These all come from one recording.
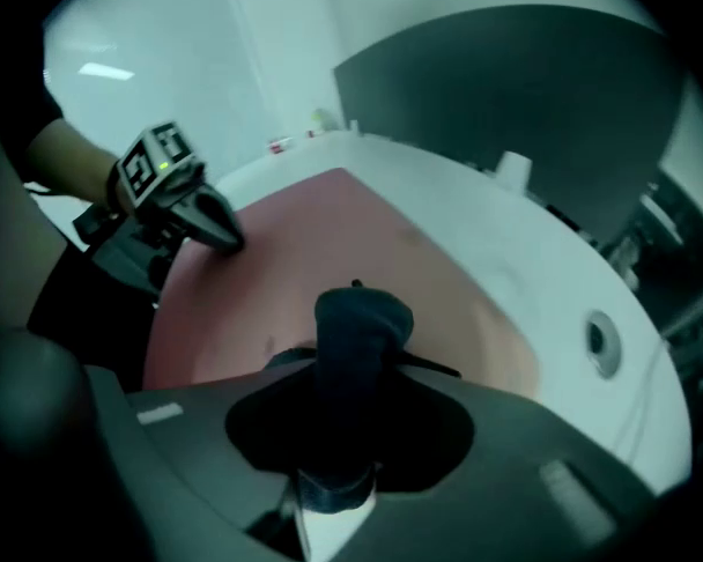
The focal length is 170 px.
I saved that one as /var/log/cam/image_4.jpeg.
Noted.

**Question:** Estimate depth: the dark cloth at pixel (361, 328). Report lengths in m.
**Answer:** 0.083 m

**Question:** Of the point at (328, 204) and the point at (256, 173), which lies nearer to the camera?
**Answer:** the point at (328, 204)

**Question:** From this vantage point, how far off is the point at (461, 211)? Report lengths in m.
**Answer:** 0.181 m

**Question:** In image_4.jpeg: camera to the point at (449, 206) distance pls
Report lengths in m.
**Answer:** 0.190 m

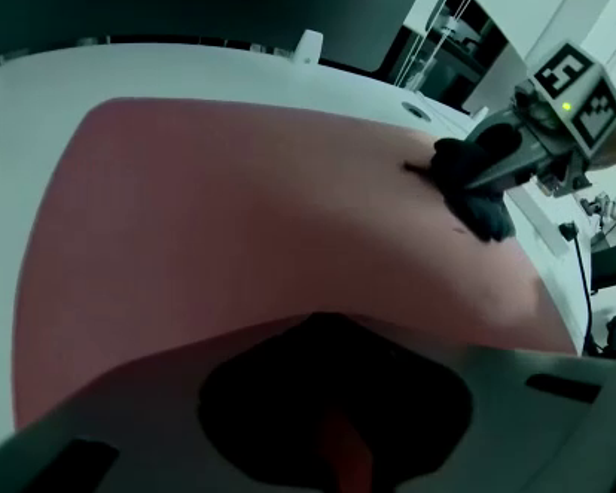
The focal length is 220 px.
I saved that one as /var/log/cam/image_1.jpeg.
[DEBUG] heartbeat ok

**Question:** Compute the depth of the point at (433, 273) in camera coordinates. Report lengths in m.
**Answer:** 0.160 m

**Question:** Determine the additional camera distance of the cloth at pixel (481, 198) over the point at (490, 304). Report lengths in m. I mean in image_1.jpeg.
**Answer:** 0.042 m

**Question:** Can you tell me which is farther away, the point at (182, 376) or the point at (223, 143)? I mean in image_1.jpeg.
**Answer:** the point at (223, 143)

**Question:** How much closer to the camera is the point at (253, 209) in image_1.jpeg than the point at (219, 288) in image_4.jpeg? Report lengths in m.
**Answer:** 0.055 m

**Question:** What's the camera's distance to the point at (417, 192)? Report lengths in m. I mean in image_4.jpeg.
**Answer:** 0.220 m

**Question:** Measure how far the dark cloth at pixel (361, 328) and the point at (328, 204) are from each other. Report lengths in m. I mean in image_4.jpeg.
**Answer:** 0.217 m

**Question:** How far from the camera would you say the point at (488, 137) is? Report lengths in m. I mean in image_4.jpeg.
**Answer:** 0.170 m

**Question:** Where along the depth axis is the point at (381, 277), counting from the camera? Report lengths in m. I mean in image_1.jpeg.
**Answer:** 0.145 m

